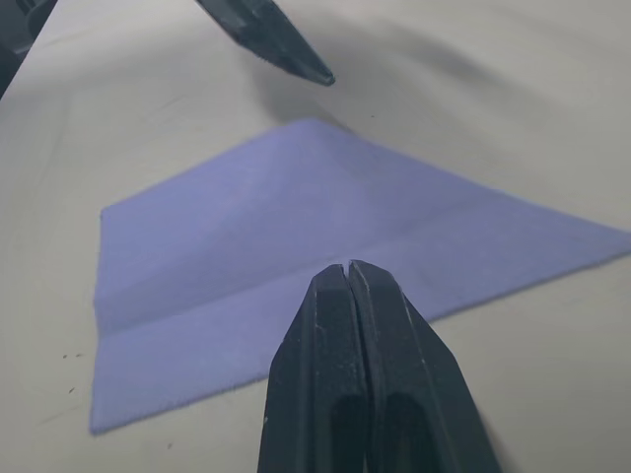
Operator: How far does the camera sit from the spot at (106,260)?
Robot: 147 mm
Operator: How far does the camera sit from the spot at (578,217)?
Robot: 114 mm
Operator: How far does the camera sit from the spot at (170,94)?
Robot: 234 mm
